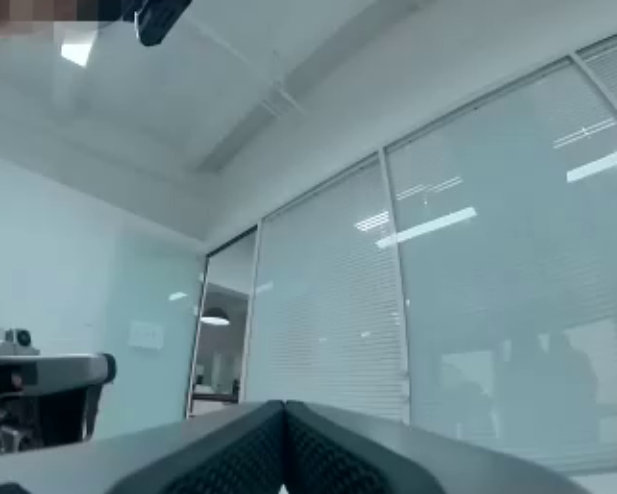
<question>does the spot at (371, 318) sit closer to the lens than the spot at (279, 16) does</question>
<answer>Yes.</answer>
<question>Under 0.9 m from the camera, the spot at (47, 233)?</question>
<answer>No.</answer>
<question>Please compare the spot at (43, 223) and the spot at (370, 304) and say which is nearer to the camera.</question>
<answer>The spot at (370, 304).</answer>
<question>What's the z-distance of the spot at (266, 333) from the camera? Roughly is fine.</question>
<answer>1.7 m.</answer>
